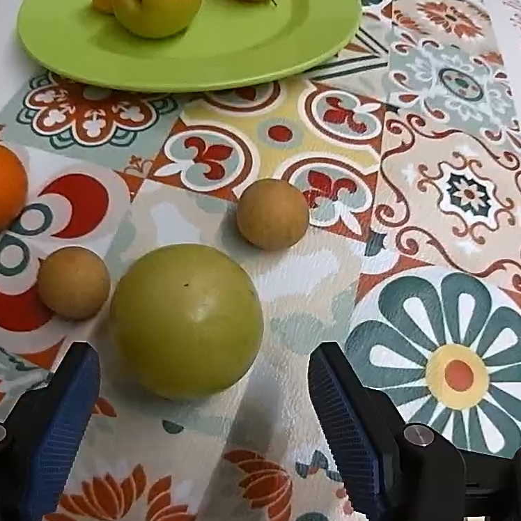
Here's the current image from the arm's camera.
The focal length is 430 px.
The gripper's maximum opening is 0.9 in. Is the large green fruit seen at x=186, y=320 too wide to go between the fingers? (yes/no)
yes
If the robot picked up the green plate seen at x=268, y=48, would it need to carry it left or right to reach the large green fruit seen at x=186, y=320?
left
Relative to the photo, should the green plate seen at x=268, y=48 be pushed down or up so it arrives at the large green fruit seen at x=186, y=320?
down
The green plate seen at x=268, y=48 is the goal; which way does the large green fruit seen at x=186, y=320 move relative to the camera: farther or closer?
farther
